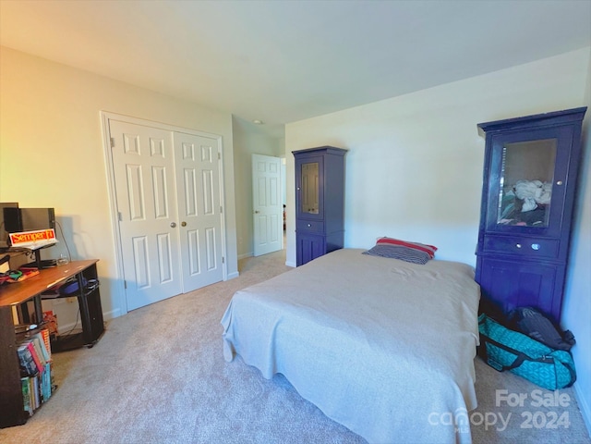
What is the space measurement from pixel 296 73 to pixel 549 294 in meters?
2.79

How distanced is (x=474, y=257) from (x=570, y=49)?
1.89m

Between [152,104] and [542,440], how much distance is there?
4006mm

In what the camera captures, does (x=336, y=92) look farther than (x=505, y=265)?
Yes

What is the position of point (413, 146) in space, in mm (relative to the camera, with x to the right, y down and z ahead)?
(1364, -872, 2779)

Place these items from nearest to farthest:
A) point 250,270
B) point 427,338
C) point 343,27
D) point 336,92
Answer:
point 427,338
point 343,27
point 336,92
point 250,270

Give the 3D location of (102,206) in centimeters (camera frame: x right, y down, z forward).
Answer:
(-192, -15, 240)

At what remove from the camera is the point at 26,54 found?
6.33 feet

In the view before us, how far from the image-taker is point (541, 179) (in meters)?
1.88

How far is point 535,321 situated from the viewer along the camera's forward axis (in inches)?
69.9

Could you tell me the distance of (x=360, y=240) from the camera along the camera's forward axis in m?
3.34

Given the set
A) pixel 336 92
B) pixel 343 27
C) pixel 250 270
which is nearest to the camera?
pixel 343 27

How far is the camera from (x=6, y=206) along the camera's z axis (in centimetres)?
178

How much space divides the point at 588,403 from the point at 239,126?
14.7 ft

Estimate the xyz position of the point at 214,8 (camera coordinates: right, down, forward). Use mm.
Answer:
(-487, -1282, 1445)

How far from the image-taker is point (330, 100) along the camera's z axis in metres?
2.91

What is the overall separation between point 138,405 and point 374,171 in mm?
3130

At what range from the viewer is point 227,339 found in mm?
1854

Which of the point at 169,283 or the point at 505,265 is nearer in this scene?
the point at 505,265

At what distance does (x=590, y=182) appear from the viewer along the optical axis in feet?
5.47

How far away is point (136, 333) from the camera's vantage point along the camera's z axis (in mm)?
2238

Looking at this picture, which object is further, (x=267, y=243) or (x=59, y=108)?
(x=267, y=243)

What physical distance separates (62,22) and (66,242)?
1727 millimetres
